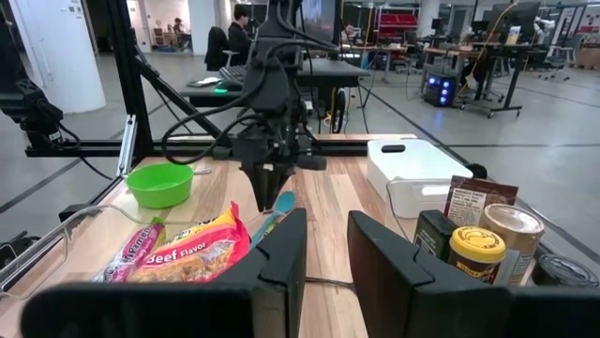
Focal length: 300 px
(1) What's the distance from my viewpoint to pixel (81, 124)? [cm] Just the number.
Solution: 344.3
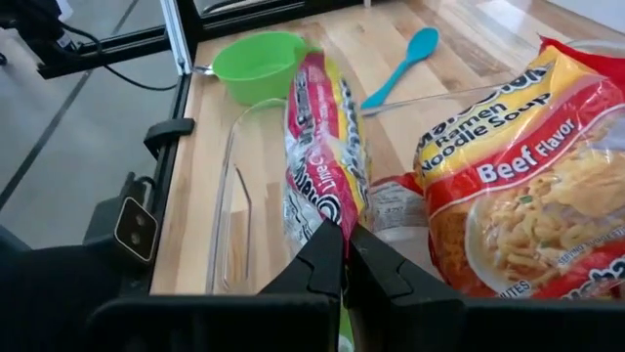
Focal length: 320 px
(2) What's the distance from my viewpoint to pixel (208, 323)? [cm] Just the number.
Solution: 3.5
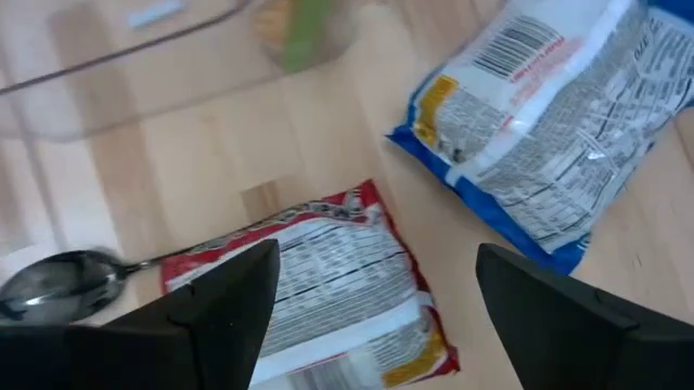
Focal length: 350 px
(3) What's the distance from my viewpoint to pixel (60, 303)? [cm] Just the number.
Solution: 21.2
